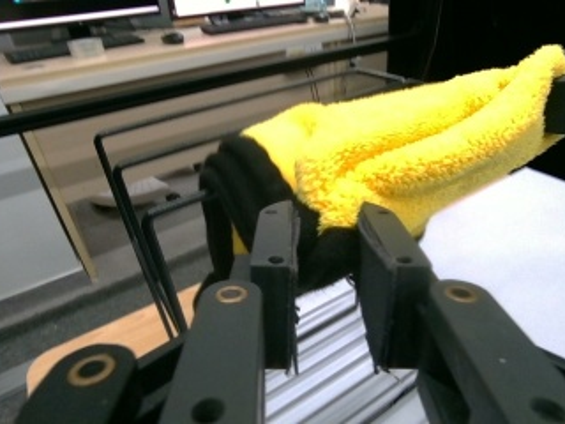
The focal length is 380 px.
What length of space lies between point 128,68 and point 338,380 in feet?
3.73

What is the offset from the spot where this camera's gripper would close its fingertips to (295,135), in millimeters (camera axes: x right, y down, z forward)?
(-6, -34, 17)

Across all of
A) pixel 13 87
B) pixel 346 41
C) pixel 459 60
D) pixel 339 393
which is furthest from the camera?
pixel 346 41

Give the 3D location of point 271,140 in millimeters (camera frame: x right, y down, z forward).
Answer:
(-4, -24, 128)

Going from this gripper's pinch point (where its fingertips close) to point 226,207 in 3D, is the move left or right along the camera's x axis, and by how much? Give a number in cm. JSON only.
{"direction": "left", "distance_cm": 2.9}

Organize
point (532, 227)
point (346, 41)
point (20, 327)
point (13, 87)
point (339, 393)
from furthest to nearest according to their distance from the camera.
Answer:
point (346, 41), point (20, 327), point (13, 87), point (532, 227), point (339, 393)

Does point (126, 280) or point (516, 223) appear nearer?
point (516, 223)

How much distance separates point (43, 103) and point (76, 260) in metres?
0.55

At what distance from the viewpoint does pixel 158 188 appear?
1.78 metres

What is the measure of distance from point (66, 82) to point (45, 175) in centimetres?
30.5

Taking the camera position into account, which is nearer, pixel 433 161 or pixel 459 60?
pixel 433 161

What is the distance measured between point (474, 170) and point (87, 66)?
1270mm

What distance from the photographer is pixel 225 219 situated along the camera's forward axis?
5.30 inches

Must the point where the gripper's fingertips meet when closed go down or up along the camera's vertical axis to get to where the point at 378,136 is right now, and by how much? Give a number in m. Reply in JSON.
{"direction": "up", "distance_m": 0.031}

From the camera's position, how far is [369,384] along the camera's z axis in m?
0.36

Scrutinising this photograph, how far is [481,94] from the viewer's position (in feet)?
0.46

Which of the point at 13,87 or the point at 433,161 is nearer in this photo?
the point at 433,161

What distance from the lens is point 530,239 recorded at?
1.705ft

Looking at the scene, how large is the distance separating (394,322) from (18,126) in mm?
995

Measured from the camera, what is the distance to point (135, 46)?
132.5 cm

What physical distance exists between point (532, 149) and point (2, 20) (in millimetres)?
1665

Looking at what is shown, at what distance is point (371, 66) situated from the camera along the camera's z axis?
1604 millimetres

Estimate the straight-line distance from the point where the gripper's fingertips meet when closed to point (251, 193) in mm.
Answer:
24

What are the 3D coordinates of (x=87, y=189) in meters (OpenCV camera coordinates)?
(-0.667, -0.075, 1.311)

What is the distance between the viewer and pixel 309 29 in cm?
151.4

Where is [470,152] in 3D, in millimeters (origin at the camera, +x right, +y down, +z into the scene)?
(62, -20, 126)

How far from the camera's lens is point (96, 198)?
5.728 feet
